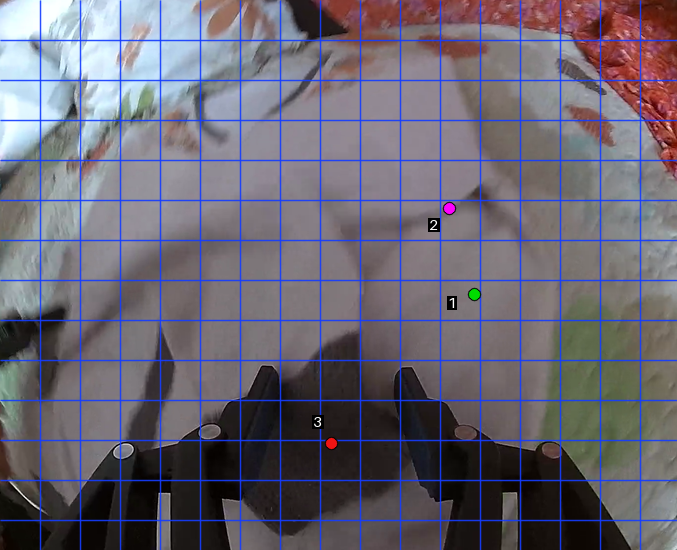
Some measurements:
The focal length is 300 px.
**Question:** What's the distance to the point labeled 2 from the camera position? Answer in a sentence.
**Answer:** I'd estimate 0.163 metres.

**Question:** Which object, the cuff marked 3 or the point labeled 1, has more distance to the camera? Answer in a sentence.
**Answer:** It's the point labeled 1.

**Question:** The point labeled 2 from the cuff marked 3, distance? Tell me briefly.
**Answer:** About 0.137 metres, straight-line.

